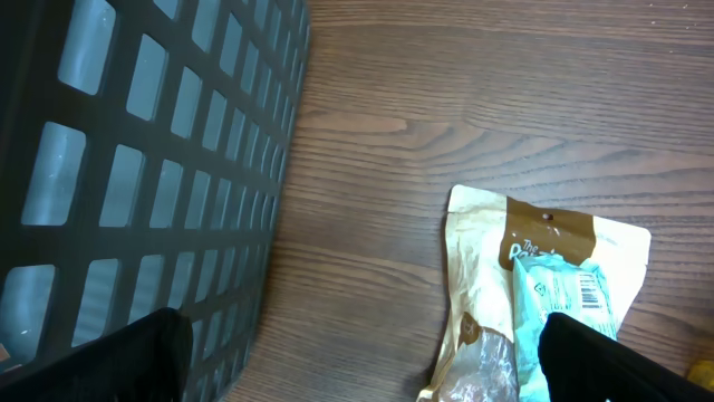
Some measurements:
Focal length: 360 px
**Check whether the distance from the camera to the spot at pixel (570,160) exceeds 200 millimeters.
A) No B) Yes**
B

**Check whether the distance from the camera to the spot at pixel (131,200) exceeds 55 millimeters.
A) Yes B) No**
A

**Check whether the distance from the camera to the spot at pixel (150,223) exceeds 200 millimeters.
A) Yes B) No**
B

